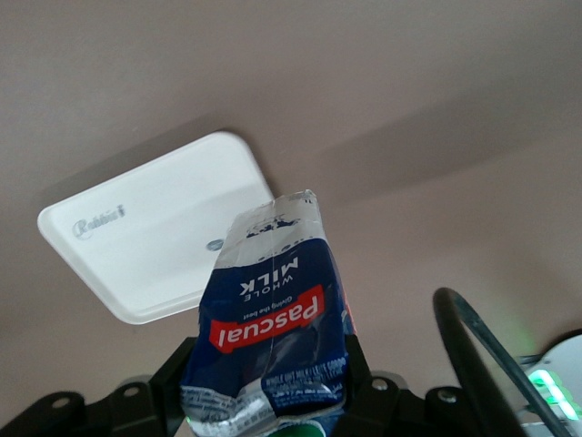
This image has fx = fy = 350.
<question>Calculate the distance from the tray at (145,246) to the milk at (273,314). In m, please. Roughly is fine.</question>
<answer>0.38 m</answer>
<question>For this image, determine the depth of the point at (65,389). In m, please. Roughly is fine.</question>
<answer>0.64 m</answer>
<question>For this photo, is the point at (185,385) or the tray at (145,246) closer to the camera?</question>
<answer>the point at (185,385)</answer>
